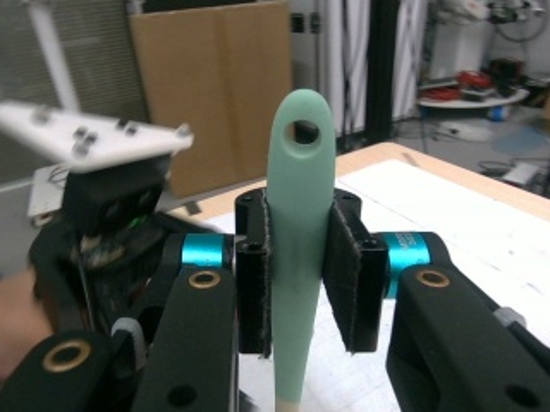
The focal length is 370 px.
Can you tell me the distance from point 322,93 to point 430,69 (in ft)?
4.24

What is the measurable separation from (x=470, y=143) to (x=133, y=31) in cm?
202.9

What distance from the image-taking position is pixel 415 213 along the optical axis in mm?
519

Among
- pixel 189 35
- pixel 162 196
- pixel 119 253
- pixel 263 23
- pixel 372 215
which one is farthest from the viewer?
pixel 162 196

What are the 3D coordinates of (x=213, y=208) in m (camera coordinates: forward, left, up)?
(0.586, 0.097, -0.004)

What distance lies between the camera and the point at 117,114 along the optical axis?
2.23 metres

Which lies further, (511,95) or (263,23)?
(511,95)

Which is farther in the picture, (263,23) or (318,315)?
(263,23)

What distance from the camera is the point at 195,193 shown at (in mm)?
1969

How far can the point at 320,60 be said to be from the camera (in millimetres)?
2089

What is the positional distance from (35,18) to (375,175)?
1698 millimetres

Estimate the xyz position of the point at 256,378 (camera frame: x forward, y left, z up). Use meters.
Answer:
(0.313, 0.016, -0.145)

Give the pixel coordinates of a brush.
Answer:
(298, 248)

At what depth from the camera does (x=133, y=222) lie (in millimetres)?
198

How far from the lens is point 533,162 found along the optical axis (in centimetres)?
209.1

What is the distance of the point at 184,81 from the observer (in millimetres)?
1715

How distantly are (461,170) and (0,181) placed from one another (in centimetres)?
239.1

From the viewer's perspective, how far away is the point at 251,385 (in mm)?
308
